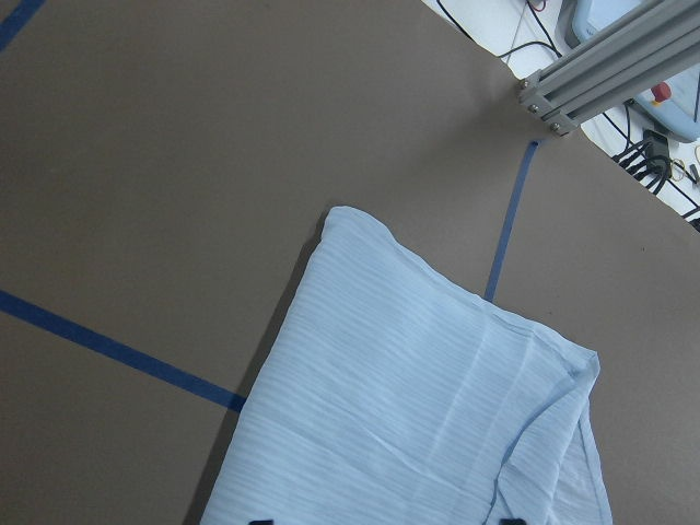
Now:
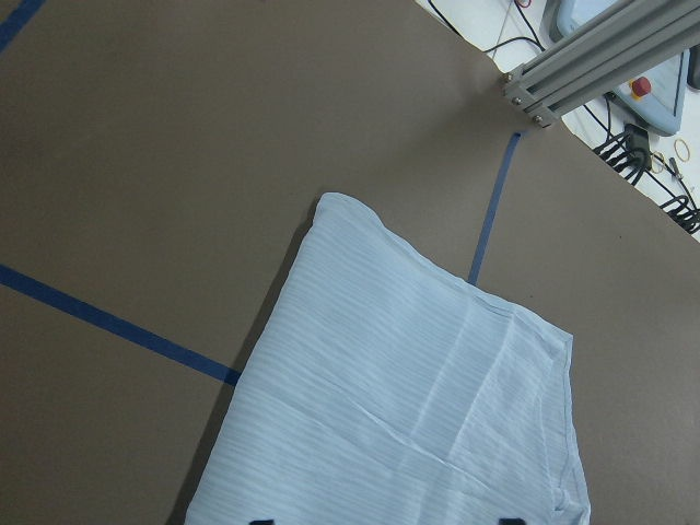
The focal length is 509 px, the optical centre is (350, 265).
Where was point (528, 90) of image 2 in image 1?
[546, 97]
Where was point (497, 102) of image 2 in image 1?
[513, 109]
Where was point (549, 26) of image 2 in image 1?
[565, 30]
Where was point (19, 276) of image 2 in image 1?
[11, 299]
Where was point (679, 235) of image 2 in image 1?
out of view
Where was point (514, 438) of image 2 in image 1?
[534, 463]
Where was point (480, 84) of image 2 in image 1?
[495, 91]
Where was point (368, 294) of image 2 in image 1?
[379, 313]
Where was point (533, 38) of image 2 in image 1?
[548, 43]
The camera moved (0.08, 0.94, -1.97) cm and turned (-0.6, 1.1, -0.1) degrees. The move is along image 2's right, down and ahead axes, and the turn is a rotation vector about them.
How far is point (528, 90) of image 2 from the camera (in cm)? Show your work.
Match in image 1: (546, 97)
Lens distortion: small
With the camera's turn undone = (546, 97) rotated by (0.6, -1.1, 0.1) degrees = (536, 93)
Shift in x = 536 − 528 = 8 px, too small to triangulate
Depth by eye ≈ 52.4 cm
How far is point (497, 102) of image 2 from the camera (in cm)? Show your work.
Match in image 1: (513, 109)
Lens distortion: small
With the camera's turn undone = (513, 109) rotated by (0.6, -1.1, 0.1) degrees = (503, 104)
Shift in x = 503 − 497 = 6 px, too small to triangulate
Depth by eye ≈ 53.5 cm
